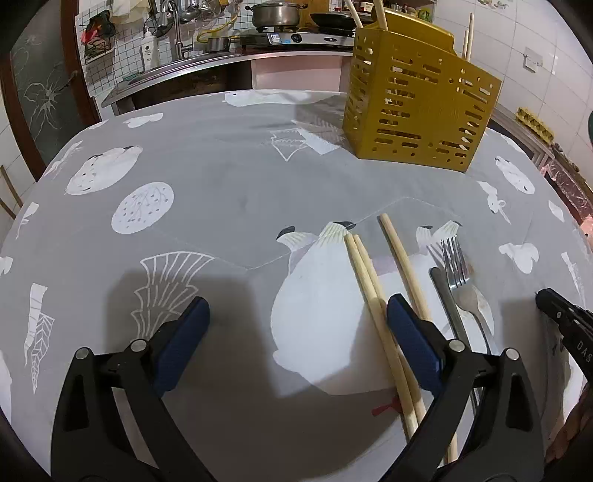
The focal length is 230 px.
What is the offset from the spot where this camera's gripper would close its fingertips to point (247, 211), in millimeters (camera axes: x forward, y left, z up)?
(28, 34, 52)

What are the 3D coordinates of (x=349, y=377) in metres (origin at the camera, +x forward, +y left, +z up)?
(0.095, -0.026, -0.069)

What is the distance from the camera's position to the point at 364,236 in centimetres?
14.9

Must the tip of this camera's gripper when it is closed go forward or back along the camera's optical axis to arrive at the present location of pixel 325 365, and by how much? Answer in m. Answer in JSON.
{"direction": "back", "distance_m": 0.032}

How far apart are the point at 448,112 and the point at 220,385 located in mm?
276

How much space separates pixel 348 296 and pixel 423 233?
7.9 cm

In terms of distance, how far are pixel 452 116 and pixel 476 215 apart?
0.328ft

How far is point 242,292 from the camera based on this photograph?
12.1 cm

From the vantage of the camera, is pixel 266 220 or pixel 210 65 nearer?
pixel 266 220

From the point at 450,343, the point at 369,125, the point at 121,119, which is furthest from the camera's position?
the point at 121,119

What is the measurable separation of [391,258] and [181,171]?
18.8cm

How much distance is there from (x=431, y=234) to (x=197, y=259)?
16.5cm

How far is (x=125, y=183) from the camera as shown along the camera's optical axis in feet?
0.576

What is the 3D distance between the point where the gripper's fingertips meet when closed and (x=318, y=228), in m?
0.048

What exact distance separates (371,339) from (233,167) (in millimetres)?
168

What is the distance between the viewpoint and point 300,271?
0.131m

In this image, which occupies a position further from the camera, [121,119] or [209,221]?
[121,119]

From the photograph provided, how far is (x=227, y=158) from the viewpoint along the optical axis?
19.6 cm

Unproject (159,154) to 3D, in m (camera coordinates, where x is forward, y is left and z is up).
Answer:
(0.204, 0.148, 0.088)

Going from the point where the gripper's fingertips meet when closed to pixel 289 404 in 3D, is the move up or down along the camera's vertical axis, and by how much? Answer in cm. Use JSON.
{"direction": "down", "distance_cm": 4.4}

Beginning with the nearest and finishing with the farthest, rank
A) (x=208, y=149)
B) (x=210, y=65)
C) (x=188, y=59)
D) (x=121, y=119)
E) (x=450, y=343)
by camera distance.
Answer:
(x=450, y=343), (x=208, y=149), (x=121, y=119), (x=210, y=65), (x=188, y=59)

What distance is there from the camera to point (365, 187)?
180 millimetres

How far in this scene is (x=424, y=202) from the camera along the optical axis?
0.173 metres

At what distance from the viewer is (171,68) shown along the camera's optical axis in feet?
2.228

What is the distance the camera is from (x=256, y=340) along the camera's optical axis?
10.5 centimetres

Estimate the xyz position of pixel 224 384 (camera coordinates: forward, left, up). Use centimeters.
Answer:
(9.0, 3.5, -7.1)

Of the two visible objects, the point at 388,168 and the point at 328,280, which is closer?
the point at 328,280
